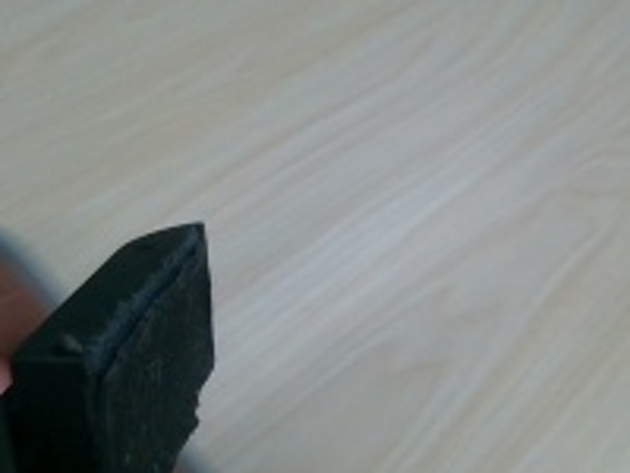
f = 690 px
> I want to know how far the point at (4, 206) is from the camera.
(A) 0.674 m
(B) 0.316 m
B
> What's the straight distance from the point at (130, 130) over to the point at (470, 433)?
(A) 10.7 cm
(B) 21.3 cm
B
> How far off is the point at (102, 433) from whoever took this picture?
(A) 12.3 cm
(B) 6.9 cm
B
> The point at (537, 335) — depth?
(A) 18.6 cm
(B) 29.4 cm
B
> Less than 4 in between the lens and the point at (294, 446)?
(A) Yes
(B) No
B
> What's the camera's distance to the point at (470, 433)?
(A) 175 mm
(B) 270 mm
B
